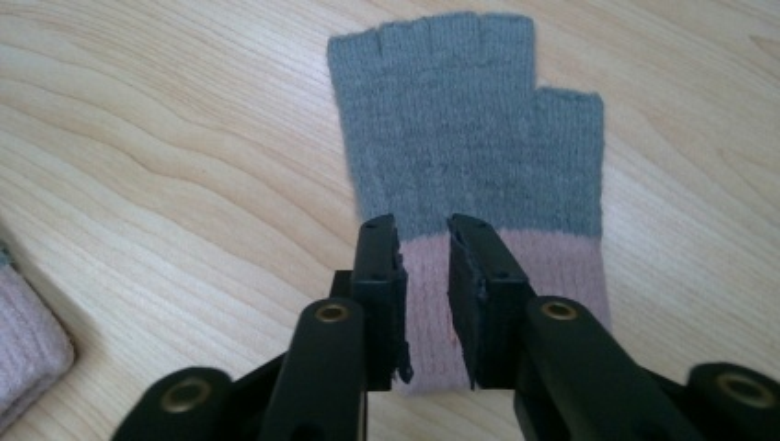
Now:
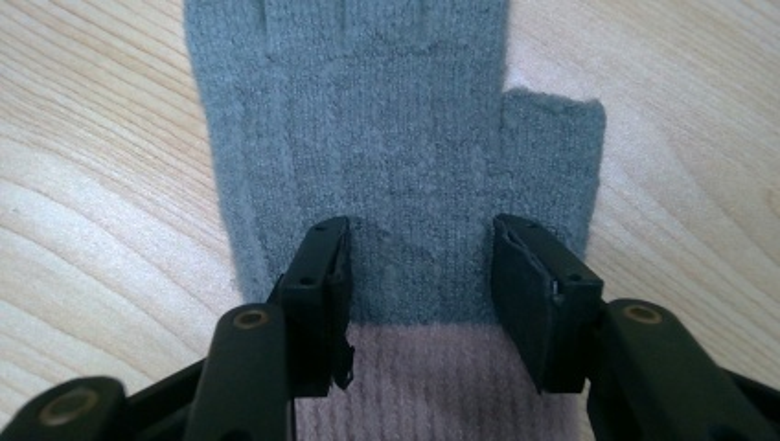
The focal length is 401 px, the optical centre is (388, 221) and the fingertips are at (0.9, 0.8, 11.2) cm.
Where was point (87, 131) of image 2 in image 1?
[255, 120]
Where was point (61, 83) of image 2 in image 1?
[241, 92]
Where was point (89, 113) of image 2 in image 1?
[257, 109]
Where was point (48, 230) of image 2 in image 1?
[225, 184]
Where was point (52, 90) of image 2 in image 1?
[234, 96]
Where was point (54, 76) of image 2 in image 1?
[236, 87]
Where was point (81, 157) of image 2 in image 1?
[250, 136]
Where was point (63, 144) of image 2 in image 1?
[239, 129]
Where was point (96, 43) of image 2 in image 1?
[265, 67]
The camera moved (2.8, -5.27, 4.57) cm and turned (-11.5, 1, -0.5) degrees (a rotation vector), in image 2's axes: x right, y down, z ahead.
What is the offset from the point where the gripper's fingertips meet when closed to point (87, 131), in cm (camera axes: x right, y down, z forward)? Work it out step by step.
Match in image 1: (255, 120)
Lens distortion: small
Without the rotation = (255, 120) rotated by (11.5, -1, 0.5) degrees = (238, 26)
Shift in x = 238 − 87 = 151 px
Pixels from centre = 238 − 388 = -150 px
Depth = (focal length × move right − pixels from centre × move ahead) / shift = (401 × 2.8 − (-150) × 4.57) / 151 = (1122.8 − (-685.5)) / 151 = 1808.3 / 151 = 12.0 cm
Right of the camera = (x − centre x) × depth / focal length = (87 − 388) × 12.0 / 401 = -9.0 cm
Down from the camera = (y − centre y) × depth / focal length = (131 − 221) × 12.0 / 401 = -2.7 cm
Offset = (right, down, depth) − fingertips = (-9.0, -2.7, 12.0) − (0.9, 0.8, 11.2) = (-9.9, -3.5, 0.8) cm
Between the fingers? no
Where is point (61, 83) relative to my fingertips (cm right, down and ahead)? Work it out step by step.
Match in image 1: (241, 92)
Lens distortion: small
Without the rotation = (241, 92) rotated by (11.5, -1, 0.5) degrees = (221, -7)
Shift in x = 221 − 61 = 160 px
Pixels from centre = 221 − 388 = -167 px
Depth = (focal length × move right − pixels from centre × move ahead) / shift = (401 × 2.8 − (-167) × 4.57) / 160 = (1122.8 − (-763.19)) / 160 = 1885.99 / 160 = 11.8 cm
Right of the camera = (x − centre x) × depth / focal length = (61 − 388) × 11.8 / 401 = -9.6 cm
Down from the camera = (y − centre y) × depth / focal length = (83 − 221) × 11.8 / 401 = -4.1 cm
Offset = (right, down, depth) − fingertips = (-9.6, -4.1, 11.8) − (0.9, 0.8, 11.2) = (-10.5, -4.9, 0.6) cm
Between the fingers? no
